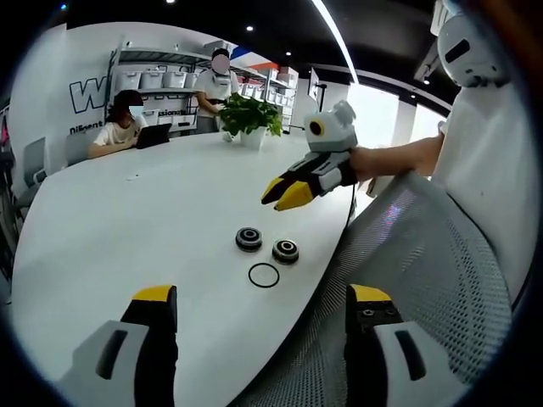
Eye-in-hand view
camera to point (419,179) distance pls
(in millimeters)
221 mm
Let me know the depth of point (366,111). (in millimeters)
4279 mm
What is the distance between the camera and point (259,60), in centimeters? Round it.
340 cm
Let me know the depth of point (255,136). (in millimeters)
923 mm
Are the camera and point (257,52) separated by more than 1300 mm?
yes
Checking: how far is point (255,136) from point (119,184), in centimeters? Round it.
72 cm
